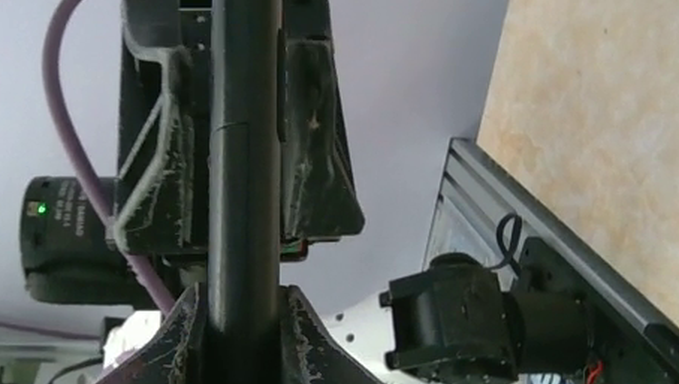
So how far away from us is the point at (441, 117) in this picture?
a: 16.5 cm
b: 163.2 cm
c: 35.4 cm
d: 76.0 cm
d
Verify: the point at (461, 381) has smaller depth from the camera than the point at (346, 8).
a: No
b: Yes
b
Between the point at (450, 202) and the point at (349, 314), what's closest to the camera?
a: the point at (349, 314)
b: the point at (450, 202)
a
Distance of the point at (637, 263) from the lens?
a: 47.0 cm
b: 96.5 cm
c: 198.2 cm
a
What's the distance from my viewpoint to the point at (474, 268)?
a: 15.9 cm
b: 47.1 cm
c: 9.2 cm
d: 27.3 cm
b
